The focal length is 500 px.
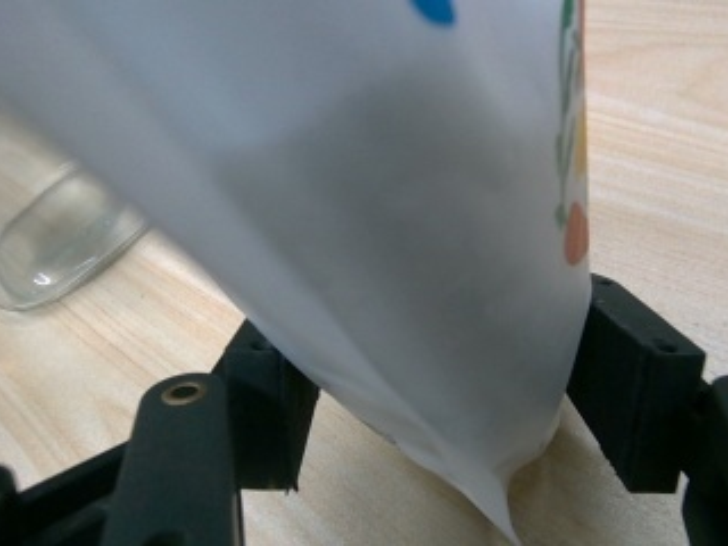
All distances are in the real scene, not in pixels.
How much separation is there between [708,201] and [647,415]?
0.300 ft

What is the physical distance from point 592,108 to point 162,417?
6.21 inches

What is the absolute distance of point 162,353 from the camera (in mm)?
152

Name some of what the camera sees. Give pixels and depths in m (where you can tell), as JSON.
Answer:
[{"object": "pouch", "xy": [369, 192]}, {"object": "container", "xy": [14, 217], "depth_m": 0.156}]

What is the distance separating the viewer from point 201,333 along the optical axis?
0.15m

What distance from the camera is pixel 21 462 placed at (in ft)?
0.47

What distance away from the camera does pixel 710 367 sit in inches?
4.12

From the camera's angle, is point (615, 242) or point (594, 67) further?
point (594, 67)

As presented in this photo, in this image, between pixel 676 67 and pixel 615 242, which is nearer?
pixel 615 242

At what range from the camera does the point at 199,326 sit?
0.505ft

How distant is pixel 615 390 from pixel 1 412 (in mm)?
172

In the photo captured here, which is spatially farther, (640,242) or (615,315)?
(640,242)

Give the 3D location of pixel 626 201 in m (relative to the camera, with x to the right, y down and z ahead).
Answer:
(0.075, -0.020, 0.135)

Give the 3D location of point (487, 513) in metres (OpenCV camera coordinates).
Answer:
(0.022, 0.042, 0.085)

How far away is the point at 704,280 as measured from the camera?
116 mm

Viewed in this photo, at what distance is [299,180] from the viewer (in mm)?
46

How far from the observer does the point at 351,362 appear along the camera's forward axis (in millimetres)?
61

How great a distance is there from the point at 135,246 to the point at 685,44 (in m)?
0.21
